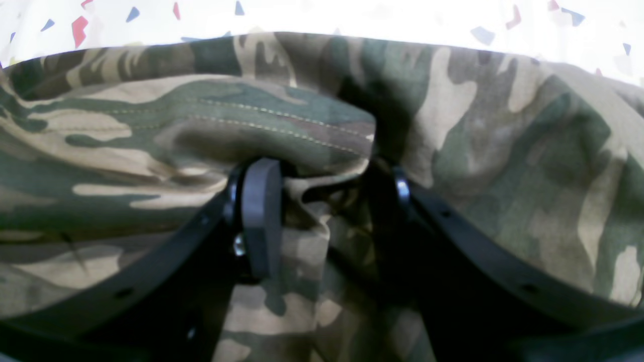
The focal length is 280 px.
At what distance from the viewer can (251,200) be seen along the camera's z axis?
0.082 m

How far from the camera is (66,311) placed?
4.9cm

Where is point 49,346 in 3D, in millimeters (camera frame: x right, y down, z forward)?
(-41, 25, 40)

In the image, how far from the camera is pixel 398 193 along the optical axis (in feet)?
0.275

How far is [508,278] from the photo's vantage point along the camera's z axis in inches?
2.18

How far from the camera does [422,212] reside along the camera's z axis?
3.09 inches

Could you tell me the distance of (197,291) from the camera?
69mm

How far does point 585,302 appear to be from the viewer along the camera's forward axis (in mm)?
49

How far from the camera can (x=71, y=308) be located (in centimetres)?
4.9

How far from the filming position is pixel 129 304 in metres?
0.051

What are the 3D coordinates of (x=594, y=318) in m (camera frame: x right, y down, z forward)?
(0.045, 0.023, 0.045)

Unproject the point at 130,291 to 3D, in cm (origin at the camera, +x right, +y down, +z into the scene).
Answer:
(-3.8, 2.2, 5.4)
